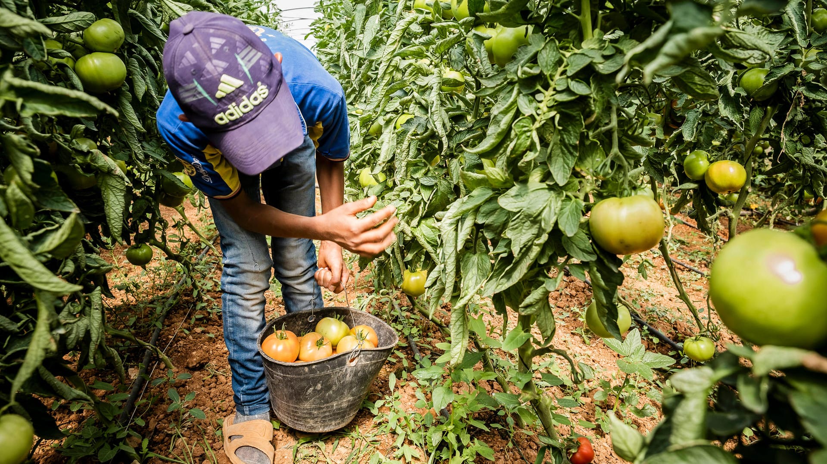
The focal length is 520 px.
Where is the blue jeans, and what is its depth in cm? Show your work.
Pixel: (259, 269)
Endpoints: (237, 410), (306, 137)
Span in pixels = sqrt((306 - 237)**2 + (410 - 137)**2) = 282 px
Physical span ~ 67.5 cm
Depth = focal length * physical span / span in pixels = 520 * 67.5 / 282 = 124.5 cm
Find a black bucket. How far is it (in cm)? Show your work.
Pixel: (328, 375)
Endpoints: (278, 417), (380, 319)
Span in pixels = sqrt((380 - 278)**2 + (417 - 319)**2) = 141 px
Physical span ~ 31.4 cm
Depth = focal length * physical span / span in pixels = 520 * 31.4 / 141 = 115.8 cm
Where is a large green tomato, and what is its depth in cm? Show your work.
Pixel: (627, 224)
Endpoints: (589, 226), (662, 222)
Span in pixels = sqrt((662 - 589)**2 + (226 - 222)**2) = 73 px
Physical span ~ 8.9 cm
Depth = focal length * physical span / span in pixels = 520 * 8.9 / 73 = 63.4 cm
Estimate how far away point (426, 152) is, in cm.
103.8
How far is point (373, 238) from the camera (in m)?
0.969
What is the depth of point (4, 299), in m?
0.736
